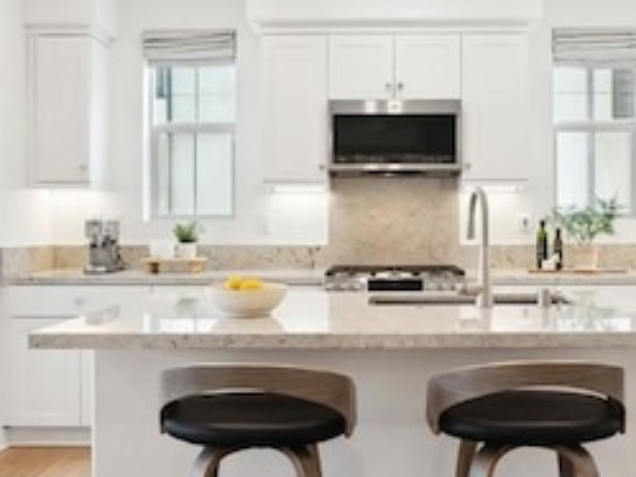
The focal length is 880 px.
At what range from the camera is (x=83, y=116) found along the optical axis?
5.05m

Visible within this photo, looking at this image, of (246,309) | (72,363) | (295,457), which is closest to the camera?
(295,457)

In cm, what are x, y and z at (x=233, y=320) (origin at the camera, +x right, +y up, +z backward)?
(-24, -24, -259)

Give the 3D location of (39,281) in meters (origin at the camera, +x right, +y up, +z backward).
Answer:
(-1.48, -0.23, -4.77)

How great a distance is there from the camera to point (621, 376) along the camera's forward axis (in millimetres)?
2134

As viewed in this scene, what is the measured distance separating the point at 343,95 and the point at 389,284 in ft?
3.68

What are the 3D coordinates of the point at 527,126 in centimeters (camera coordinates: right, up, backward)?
(122, 65, -506)

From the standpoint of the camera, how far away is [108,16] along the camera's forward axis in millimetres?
5285

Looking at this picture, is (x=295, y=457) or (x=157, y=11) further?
(x=157, y=11)

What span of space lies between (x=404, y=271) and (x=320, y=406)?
9.69ft

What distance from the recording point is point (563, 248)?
16.9 ft

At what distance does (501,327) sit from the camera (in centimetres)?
233

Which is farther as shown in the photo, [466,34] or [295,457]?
[466,34]

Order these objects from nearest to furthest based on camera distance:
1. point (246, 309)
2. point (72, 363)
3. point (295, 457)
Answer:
point (295, 457) < point (246, 309) < point (72, 363)

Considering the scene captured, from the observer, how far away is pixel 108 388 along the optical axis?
2.61 m

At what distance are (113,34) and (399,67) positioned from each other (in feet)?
5.87

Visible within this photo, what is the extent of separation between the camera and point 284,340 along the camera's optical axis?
2.29 metres

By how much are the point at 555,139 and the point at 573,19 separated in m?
0.73

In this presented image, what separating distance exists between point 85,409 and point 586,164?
10.7ft

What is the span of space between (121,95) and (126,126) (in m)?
0.19

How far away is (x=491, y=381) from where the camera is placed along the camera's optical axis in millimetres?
2074

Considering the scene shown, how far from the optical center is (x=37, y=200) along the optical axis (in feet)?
17.2

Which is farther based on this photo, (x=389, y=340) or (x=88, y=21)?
(x=88, y=21)
